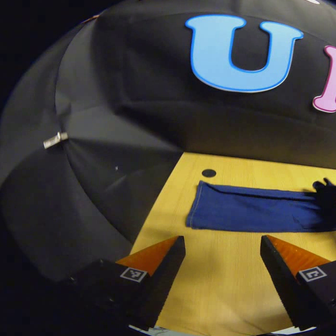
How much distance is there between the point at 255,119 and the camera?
1.398 feet

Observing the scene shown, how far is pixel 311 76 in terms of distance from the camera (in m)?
0.227

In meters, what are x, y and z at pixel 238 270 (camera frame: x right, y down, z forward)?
(0.144, 0.291, 0.274)

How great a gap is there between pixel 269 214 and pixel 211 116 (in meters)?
0.414

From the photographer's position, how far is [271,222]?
356mm

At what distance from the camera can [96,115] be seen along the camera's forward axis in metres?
0.518

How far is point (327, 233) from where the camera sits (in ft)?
0.805

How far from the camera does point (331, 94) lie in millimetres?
221

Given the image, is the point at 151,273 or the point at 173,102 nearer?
the point at 151,273

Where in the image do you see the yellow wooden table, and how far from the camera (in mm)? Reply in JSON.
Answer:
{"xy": [223, 281], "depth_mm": 259}

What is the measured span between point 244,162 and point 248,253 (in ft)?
1.386

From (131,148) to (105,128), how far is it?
0.154m

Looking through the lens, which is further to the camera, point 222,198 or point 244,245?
point 222,198

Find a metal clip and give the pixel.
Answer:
(55,139)

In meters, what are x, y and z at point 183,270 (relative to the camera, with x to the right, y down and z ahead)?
(0.011, 0.288, 0.308)

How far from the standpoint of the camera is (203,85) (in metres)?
0.393

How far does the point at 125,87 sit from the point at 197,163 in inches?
17.53

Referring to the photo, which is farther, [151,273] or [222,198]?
[222,198]

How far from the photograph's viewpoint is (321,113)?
0.290 meters
